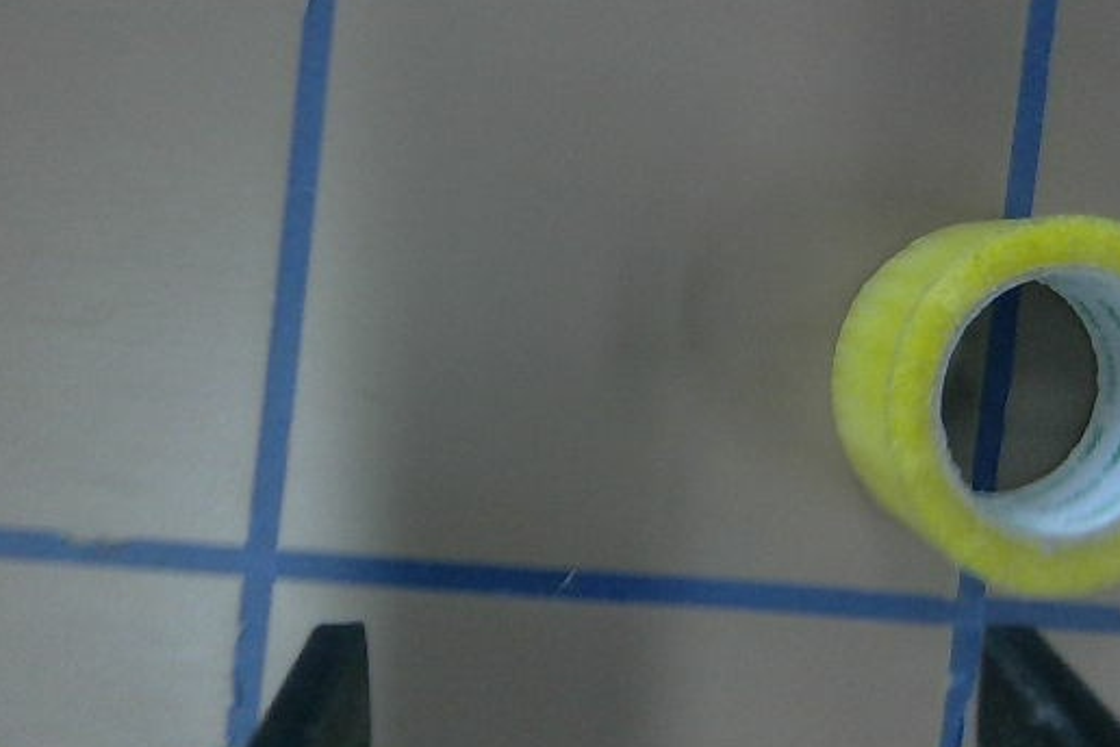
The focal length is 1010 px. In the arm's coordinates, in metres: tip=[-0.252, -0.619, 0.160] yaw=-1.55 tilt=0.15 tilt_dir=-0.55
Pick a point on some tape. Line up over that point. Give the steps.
Tape: pixel (1075, 533)
Where the gripper would land: (584, 467)
Offset right in the image ≈ 0.148 m
Offset up in the image ≈ -0.019 m
Image right, in the arm's axes = (cos(yaw), sin(yaw)) = (cos(-1.55), sin(-1.55)) = (0.021, -1.000)
Image up, in the arm's axes = (-sin(yaw), cos(yaw)) = (1.000, 0.021)
Move = offset right × image right + offset up × image up = 0.148 × (0.021, -1.000) + (-0.019) × (1.000, 0.021) = (-0.016, -0.148) m
New position = tip + move = (-0.252, -0.619) + (-0.016, -0.148) = (-0.268, -0.767) m
Distance to move = √((-0.016)² + (-0.148)²) = 0.149 m
Lined up to begin with (within 0.02 m)? 0.149 ≥ 0.02, so no
